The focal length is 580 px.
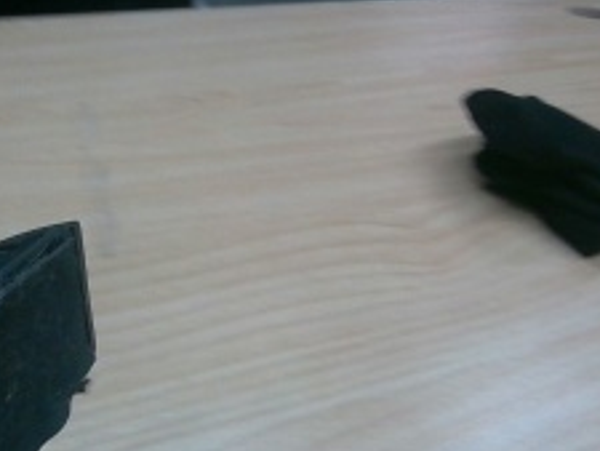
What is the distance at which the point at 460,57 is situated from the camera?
42.4 centimetres

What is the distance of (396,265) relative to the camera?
0.218 m

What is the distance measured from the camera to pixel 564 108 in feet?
1.161

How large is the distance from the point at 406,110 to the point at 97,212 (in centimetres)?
18.7

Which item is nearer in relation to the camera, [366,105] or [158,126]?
[158,126]

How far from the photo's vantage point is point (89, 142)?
293mm

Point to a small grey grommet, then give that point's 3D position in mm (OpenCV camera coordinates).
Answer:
(596, 14), at (291, -207, 556)

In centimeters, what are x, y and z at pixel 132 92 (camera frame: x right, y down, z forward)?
(-10.0, -7.9, 34.8)

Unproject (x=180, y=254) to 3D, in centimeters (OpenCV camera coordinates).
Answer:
(-4.5, 1.1, 22.0)

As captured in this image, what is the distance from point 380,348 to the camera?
0.182 m

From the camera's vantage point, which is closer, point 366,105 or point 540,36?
point 366,105

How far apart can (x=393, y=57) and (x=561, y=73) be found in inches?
4.73

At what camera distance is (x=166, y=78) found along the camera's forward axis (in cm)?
36.9

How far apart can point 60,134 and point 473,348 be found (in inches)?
9.00

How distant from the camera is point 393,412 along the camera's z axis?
0.531 feet

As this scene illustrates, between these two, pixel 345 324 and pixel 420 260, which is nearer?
pixel 345 324

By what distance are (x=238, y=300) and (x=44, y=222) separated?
0.304 ft

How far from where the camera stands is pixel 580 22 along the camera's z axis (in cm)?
52.7
